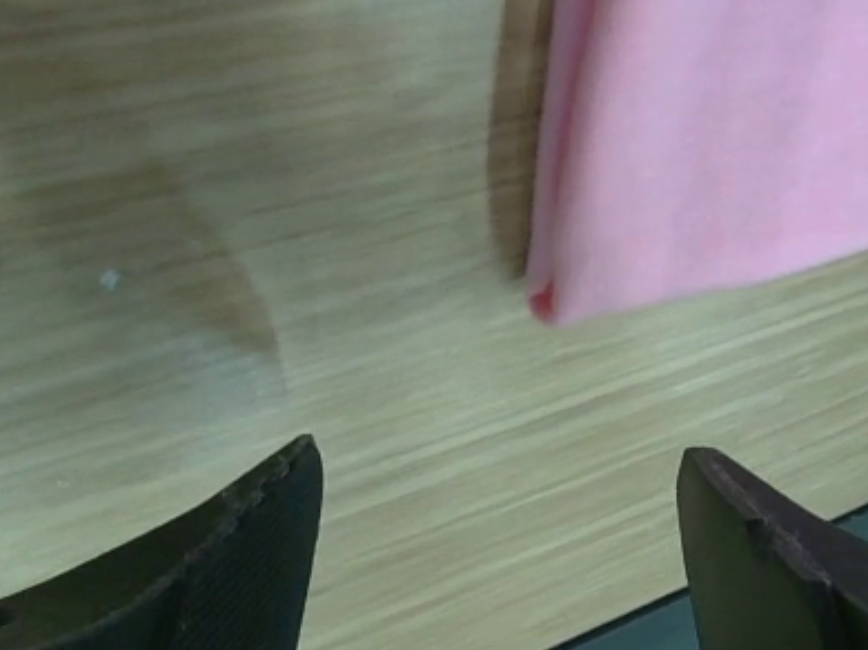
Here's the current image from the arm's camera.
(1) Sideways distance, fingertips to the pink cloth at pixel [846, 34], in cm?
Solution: Should be 5.6 cm right.
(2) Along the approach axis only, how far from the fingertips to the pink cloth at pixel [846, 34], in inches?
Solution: Something like 1.9 in.
